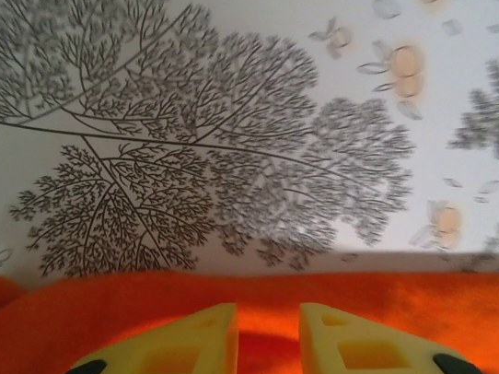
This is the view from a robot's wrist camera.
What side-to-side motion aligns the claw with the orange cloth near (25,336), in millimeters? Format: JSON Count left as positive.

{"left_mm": 63}

